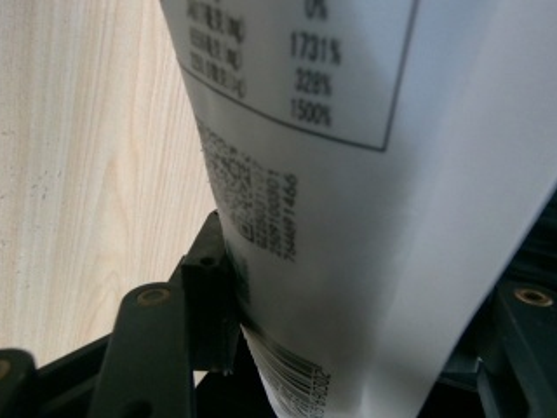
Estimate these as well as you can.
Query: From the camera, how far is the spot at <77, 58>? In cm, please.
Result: 17.2
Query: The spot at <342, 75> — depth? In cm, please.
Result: 4.5
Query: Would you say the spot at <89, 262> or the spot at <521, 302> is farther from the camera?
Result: spot at <89, 262>
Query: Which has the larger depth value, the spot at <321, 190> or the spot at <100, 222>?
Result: spot at <100, 222>
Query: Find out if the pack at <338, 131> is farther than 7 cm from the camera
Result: no
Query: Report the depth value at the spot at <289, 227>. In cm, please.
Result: 6.2
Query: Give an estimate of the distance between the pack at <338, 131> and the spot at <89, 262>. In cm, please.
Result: 20.8
